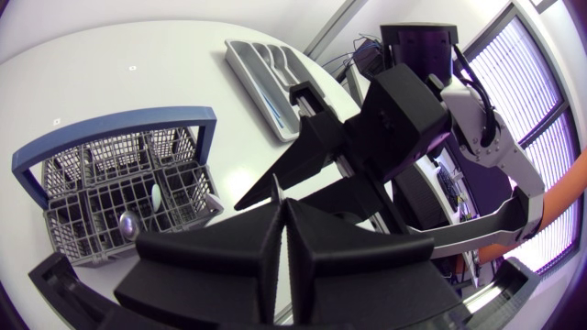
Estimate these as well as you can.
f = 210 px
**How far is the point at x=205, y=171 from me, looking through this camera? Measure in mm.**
241 mm from the camera.

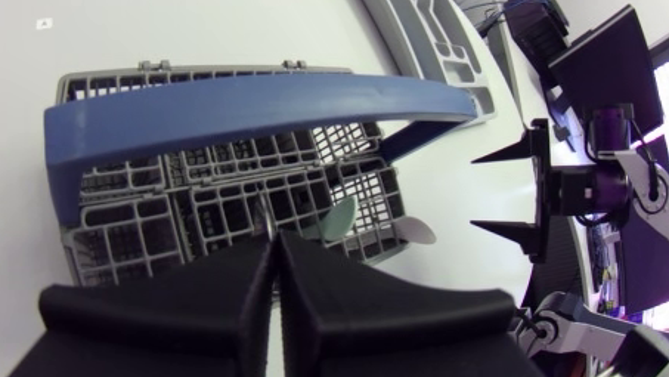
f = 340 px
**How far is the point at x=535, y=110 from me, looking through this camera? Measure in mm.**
1015 mm from the camera.

